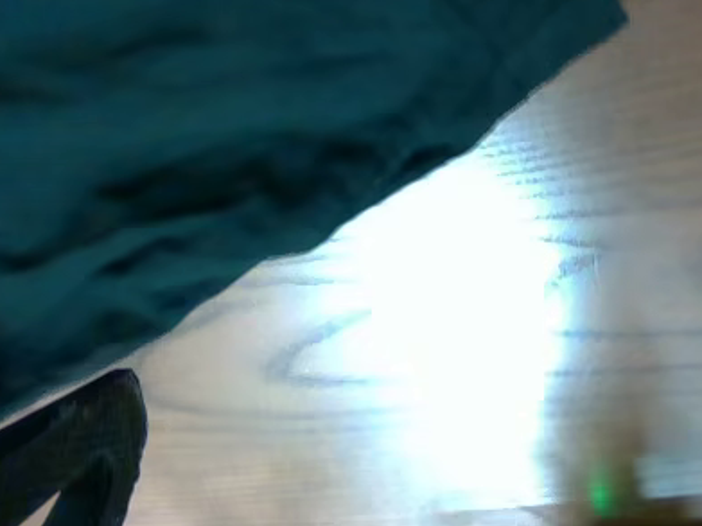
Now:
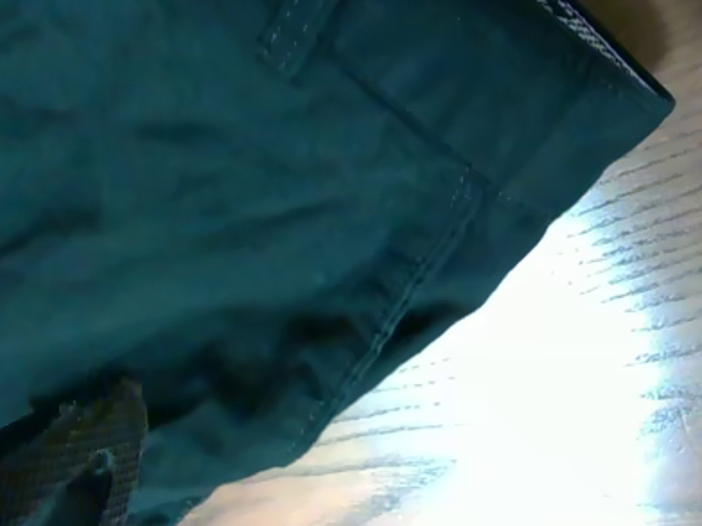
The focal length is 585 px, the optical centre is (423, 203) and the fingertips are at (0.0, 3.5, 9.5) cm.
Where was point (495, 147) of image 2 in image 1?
[507, 27]
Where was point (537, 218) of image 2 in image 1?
[523, 83]
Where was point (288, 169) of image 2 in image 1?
[356, 22]
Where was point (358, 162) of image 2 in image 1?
[407, 25]
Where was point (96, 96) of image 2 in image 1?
out of view
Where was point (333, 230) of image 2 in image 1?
[377, 75]
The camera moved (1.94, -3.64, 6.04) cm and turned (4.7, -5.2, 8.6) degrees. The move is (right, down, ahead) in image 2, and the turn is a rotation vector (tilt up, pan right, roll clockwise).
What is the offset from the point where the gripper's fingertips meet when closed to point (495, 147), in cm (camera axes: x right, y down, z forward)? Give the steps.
In image 1: (507, 27)
Lens distortion: small
Without the rotation = (507, 27) rotated by (-4.7, 5.2, -8.6) degrees = (536, 61)
Disparity in y = 61 - 147 = -86 px
Pixels from centre = 61 - 203 = -142 px
Depth = (focal length * move down - pixels from centre * move ahead) / disparity = (585 * (-3.64) - (-142) * 6.04) / (-86) = (-2129.4 - (-857.68)) / (-86) = -1271.72 / (-86) = 14.8 cm
Right of the camera = (x - centre x) * depth / focal length = (495 - 423) * 14.8 / 585 = 1.8 cm
Down from the camera = (y - centre y) * depth / focal length = (147 - 203) * 14.8 / 585 = -1.4 cm
From the fingertips = (right, down, depth) - fingertips = (1.8, -1.4, 14.8) - (0.0, 3.5, 9.5) = (1.8, -4.9, 5.3) cm
If I closed now, would that point be between the fingertips? no
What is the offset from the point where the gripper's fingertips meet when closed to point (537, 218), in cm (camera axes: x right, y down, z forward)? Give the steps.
In image 1: (523, 83)
Lens distortion: small
Without the rotation = (523, 83) rotated by (-4.7, 5.2, -8.6) degrees = (561, 113)
Disparity in y = 113 - 218 = -105 px
Pixels from centre = 113 - 203 = -90 px
Depth = (focal length * move down - pixels from centre * move ahead) / disparity = (585 * (-3.64) - (-90) * 6.04) / (-105) = (-2129.4 - (-543.6)) / (-105) = -1585.8 / (-105) = 15.1 cm
Right of the camera = (x - centre x) * depth / focal length = (537 - 423) * 15.1 / 585 = 2.9 cm
Down from the camera = (y - centre y) * depth / focal length = (218 - 203) * 15.1 / 585 = 0.4 cm
From the fingertips = (right, down, depth) - fingertips = (2.9, 0.4, 15.1) - (0.0, 3.5, 9.5) = (2.9, -3.1, 5.6) cm
If I closed now, would that point be between the fingertips? no
